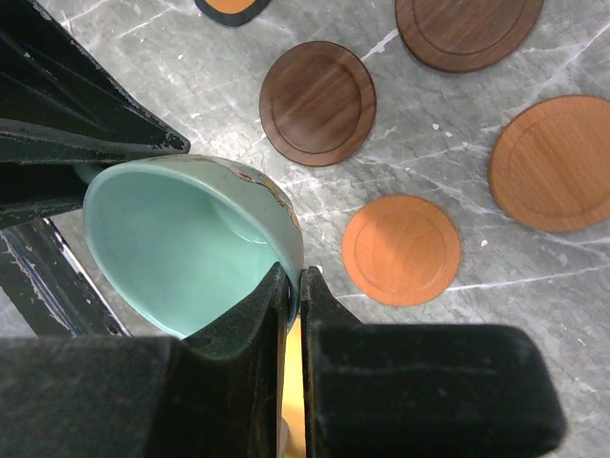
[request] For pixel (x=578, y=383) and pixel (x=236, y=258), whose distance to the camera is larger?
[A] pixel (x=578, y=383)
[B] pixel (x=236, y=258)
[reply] [A] pixel (x=578, y=383)
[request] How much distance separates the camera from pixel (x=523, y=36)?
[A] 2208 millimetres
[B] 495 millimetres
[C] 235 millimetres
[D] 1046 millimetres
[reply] [C] 235 millimetres
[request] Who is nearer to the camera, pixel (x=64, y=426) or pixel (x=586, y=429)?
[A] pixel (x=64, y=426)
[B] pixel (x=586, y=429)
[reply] [A] pixel (x=64, y=426)
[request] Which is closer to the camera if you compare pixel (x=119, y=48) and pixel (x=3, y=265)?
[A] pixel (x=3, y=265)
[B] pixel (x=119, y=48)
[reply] [B] pixel (x=119, y=48)
